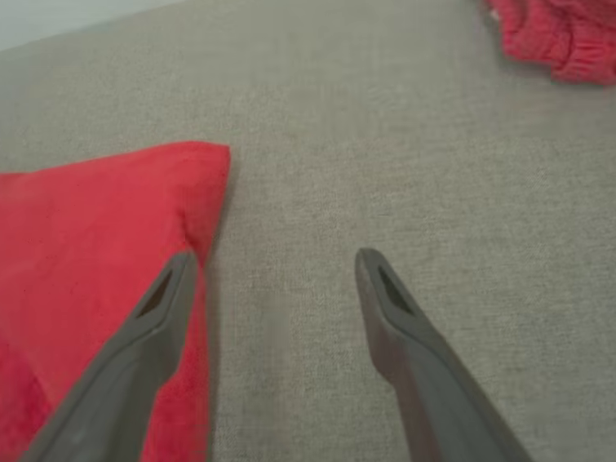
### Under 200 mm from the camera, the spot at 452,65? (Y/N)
N.

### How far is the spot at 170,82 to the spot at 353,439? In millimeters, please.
About 265 mm.

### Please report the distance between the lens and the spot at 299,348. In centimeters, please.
About 17.0 cm.

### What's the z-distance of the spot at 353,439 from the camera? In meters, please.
About 0.149 m.

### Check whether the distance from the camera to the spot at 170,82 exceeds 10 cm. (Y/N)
Y.

